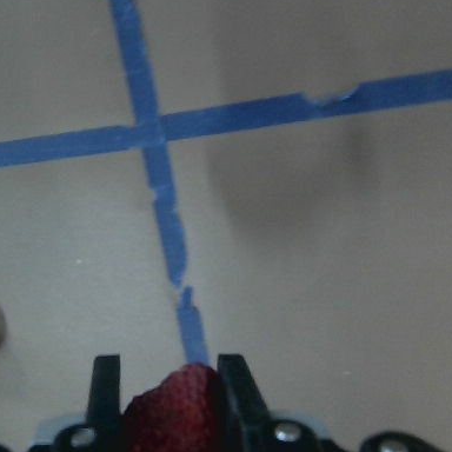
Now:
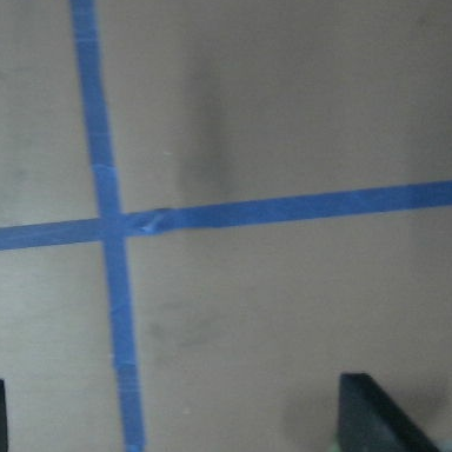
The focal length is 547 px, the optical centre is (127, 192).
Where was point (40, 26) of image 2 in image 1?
out of view
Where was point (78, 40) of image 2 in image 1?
out of view
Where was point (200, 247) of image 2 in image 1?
out of view
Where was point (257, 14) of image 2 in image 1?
out of view
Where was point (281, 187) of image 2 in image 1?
out of view
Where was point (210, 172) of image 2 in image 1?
out of view
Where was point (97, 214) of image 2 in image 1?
out of view
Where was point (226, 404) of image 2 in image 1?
out of view
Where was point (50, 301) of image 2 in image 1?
out of view
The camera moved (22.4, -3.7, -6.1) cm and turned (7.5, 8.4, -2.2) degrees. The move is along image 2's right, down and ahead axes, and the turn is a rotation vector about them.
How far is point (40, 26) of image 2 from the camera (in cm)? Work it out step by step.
In image 1: out of view, so can't triangulate
Depth by eye ≈ 21.4 cm
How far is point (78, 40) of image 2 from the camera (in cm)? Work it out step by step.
In image 1: out of view, so can't triangulate
Depth by eye ≈ 21.3 cm
